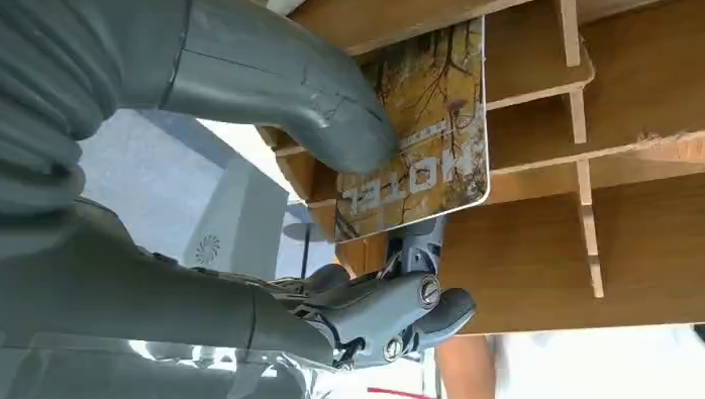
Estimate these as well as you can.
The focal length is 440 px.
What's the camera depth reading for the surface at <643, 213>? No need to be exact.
0.18 meters
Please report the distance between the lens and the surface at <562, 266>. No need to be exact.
0.19 meters
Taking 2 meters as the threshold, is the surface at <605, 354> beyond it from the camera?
No
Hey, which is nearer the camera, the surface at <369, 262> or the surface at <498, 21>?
The surface at <498, 21>
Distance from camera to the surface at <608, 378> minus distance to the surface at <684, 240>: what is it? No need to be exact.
0.49 meters
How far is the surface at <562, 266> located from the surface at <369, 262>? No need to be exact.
0.09 meters
